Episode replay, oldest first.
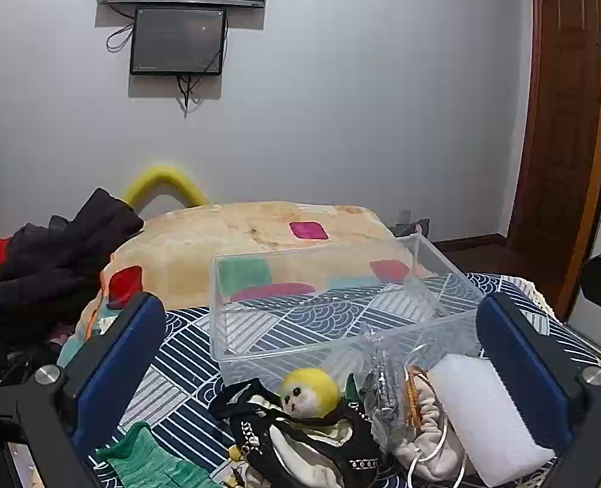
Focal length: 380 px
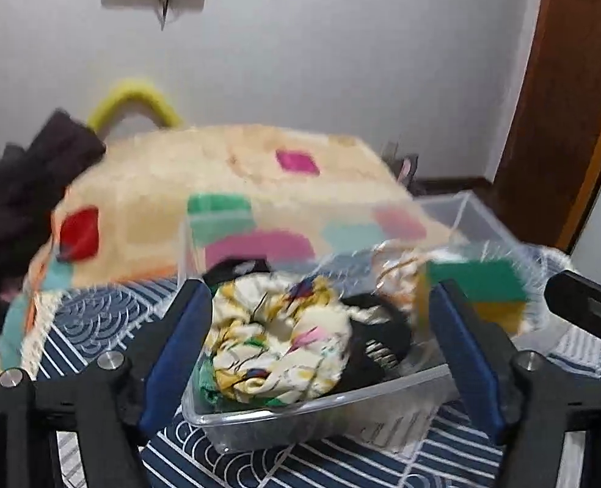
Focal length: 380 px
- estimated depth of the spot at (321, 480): 20 cm
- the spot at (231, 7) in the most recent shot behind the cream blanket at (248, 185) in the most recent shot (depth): 59 cm
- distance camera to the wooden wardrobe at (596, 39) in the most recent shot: 129 cm
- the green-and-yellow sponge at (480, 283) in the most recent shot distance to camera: 20 cm
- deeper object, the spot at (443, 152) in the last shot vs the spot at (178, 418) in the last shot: the spot at (443, 152) in the last shot
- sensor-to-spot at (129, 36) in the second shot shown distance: 119 cm
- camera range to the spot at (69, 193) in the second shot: 58 cm
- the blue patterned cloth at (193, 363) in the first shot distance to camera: 37 cm
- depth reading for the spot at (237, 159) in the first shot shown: 168 cm
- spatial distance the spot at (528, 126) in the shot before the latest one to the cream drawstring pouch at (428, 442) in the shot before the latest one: 241 cm
